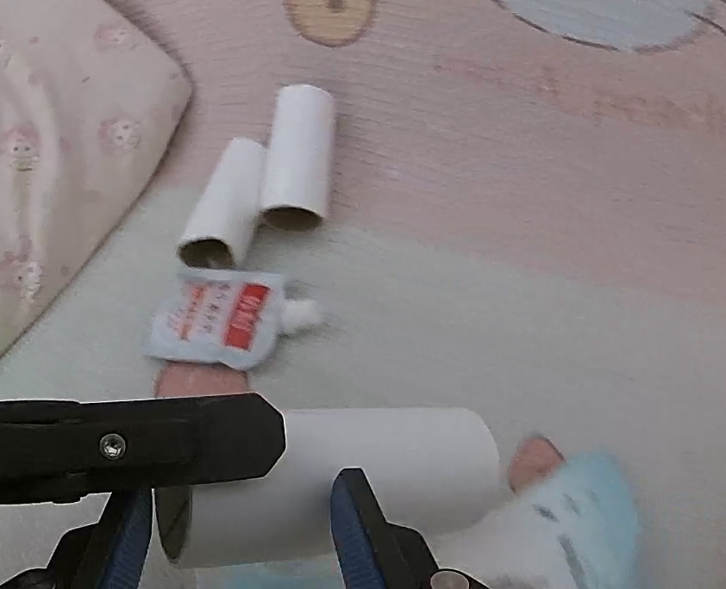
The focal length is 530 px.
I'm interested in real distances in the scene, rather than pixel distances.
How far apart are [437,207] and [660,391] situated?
0.21 m

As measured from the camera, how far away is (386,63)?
39.3 centimetres

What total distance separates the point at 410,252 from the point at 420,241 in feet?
0.04

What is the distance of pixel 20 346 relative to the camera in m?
0.33

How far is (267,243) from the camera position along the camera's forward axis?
1.270 ft

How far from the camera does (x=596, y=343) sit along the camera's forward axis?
331mm

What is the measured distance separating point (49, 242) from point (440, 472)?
1.101 ft

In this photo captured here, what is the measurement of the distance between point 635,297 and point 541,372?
111 millimetres

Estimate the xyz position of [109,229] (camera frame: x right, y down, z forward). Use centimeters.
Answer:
(-19.9, -5.5, 38.5)

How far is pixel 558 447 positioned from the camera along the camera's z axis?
11.04 inches

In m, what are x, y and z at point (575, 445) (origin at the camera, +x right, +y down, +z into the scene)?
(0.127, 0.082, 0.281)

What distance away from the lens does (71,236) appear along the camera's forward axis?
360mm

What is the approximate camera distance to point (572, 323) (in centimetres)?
34.3

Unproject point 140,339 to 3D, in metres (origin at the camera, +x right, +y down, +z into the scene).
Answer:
(-0.148, 0.030, 0.330)

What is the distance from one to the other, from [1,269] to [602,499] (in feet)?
1.32

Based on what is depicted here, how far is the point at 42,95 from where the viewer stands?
34.1cm

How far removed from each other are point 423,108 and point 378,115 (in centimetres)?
3.8

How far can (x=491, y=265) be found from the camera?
378 mm
